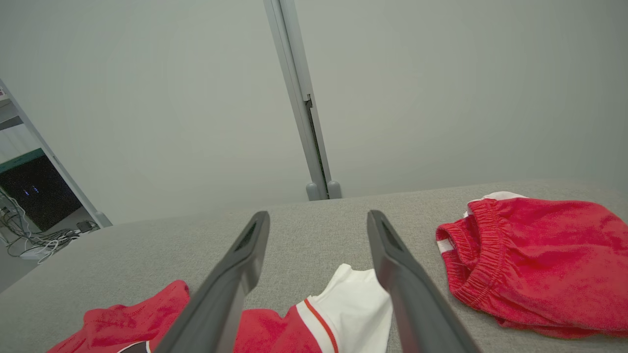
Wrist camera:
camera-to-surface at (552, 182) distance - 35.4 centimetres
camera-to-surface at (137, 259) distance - 38.7 centimetres
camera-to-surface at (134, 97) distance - 72.5 centimetres
